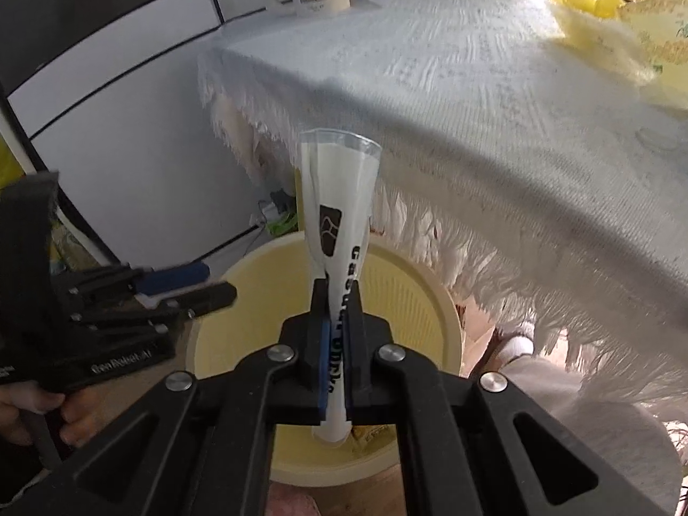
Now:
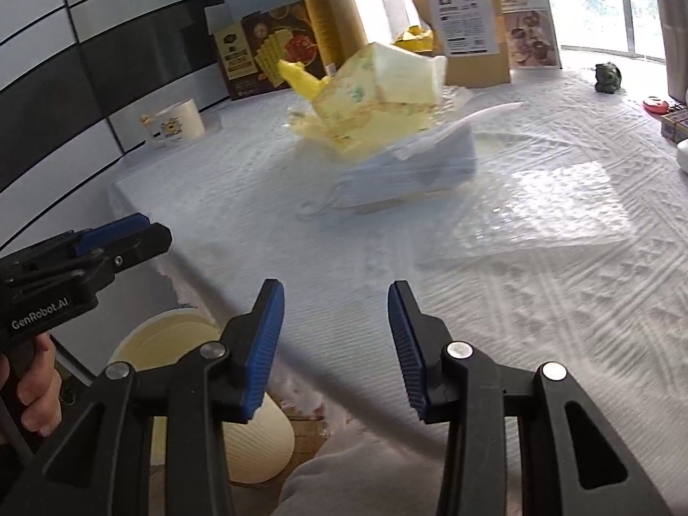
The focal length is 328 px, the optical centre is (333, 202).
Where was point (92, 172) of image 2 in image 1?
[178, 41]
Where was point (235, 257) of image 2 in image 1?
[605, 184]
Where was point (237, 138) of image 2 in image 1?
[422, 18]
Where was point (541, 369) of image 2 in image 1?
on the gripper
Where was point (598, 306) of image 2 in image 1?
out of view
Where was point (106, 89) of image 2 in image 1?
out of view
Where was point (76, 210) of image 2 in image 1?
[150, 84]
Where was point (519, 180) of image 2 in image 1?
out of view
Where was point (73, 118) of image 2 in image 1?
out of view
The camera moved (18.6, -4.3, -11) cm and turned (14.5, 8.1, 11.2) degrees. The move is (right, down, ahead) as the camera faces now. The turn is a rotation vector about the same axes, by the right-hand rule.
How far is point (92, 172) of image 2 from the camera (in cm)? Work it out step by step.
Same point in image 1: (178, 41)
Lens distortion: too large to triangulate
Depth ~ 73.7 cm
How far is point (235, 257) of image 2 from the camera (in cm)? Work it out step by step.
Same point in image 1: (605, 184)
Lens distortion: too large to triangulate
Depth ~ 24.3 cm
